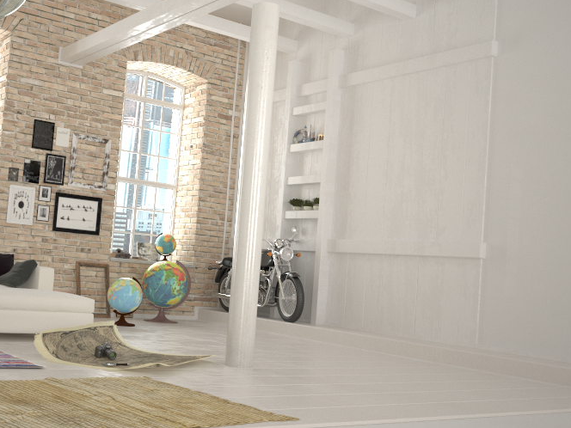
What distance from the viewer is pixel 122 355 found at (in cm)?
638

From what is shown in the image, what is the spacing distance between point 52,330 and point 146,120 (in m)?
6.59

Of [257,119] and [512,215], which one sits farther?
[512,215]

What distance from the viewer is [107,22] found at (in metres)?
10.8

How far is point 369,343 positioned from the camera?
9.00 meters

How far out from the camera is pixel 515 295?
8330 mm

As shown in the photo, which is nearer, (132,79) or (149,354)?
(149,354)

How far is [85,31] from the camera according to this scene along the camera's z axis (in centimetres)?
1059

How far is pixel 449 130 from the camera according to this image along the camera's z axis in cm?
919

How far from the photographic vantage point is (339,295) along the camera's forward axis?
1025 cm

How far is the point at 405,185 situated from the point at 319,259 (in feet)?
5.22

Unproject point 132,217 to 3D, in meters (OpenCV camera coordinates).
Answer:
(-2.40, 0.05, 11.81)

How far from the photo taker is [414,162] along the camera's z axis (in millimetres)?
9537

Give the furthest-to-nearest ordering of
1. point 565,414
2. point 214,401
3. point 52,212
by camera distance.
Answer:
1. point 52,212
2. point 565,414
3. point 214,401

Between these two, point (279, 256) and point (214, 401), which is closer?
point (214, 401)

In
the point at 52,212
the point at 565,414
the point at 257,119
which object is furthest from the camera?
the point at 52,212

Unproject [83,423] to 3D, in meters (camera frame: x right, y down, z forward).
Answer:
(-0.97, 1.01, 3.59)

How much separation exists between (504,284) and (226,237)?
4915 millimetres

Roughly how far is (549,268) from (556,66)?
207 cm

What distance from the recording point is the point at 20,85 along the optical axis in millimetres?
9950

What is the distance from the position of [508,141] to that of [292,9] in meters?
3.20

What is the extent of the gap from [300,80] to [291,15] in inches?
61.6

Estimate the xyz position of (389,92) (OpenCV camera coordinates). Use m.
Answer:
(1.31, -1.54, 9.96)
